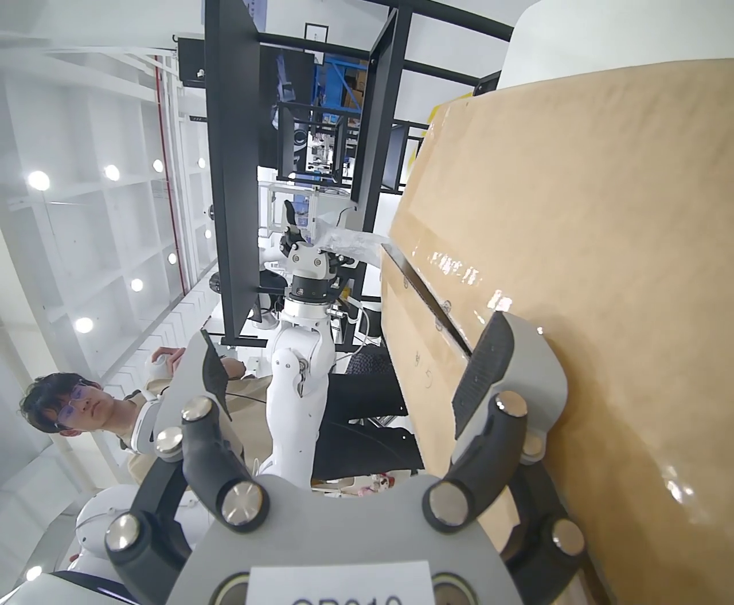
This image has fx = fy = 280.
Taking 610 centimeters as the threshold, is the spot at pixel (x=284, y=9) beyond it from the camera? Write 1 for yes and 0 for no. 0
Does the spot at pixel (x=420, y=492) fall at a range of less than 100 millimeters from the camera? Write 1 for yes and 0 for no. 1
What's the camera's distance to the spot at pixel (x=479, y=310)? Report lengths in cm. 13.6
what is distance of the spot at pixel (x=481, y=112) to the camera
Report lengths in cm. 14.9
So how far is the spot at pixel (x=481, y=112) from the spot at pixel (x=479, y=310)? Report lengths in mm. 112
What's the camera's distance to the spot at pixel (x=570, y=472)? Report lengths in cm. 8.0
